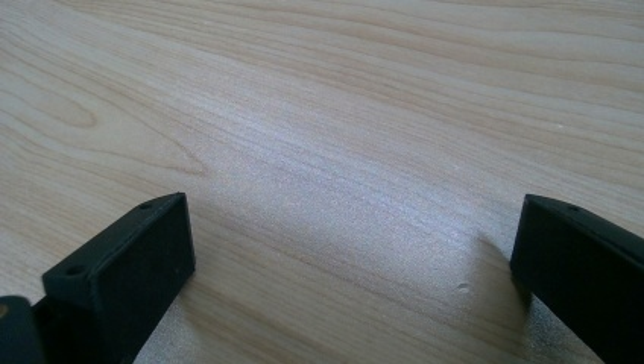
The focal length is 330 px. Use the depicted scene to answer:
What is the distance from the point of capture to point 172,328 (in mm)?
89

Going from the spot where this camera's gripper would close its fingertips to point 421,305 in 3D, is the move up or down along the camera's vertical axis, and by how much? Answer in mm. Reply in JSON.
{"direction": "down", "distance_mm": 28}

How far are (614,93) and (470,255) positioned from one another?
0.299 ft

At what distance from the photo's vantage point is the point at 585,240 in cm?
6.3

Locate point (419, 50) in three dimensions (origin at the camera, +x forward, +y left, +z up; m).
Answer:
(0.135, -0.040, 0.054)

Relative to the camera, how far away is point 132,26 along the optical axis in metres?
0.142

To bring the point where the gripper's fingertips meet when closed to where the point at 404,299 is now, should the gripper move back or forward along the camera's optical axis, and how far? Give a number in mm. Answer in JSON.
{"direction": "back", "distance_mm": 21}

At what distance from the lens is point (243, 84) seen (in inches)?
4.99

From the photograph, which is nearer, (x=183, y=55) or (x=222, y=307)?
(x=222, y=307)

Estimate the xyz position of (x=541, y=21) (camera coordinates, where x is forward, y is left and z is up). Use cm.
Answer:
(14.2, -9.6, 7.0)

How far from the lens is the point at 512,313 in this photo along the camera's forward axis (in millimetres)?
90

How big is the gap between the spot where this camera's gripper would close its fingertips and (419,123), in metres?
0.039

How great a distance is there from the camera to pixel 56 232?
0.101 meters

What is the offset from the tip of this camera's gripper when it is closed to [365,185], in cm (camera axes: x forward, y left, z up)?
(-0.5, -0.5, 0.5)

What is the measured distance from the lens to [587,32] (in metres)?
0.139

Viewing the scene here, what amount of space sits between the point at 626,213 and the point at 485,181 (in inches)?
1.70

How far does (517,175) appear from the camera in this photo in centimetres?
10.9

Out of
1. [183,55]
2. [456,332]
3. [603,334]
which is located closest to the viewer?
[603,334]

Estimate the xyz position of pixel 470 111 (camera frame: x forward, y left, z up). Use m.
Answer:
(0.121, -0.054, 0.026)

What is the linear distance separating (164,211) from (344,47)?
0.099 metres

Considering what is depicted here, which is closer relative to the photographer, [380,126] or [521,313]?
[521,313]

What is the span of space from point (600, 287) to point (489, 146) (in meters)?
0.062

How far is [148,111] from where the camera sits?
12.1 centimetres

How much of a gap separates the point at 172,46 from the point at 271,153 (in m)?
0.069

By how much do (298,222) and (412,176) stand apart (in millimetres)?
40

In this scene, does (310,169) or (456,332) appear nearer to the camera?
(456,332)

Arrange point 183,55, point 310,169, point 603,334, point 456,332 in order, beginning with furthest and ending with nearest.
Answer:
point 183,55 → point 310,169 → point 456,332 → point 603,334
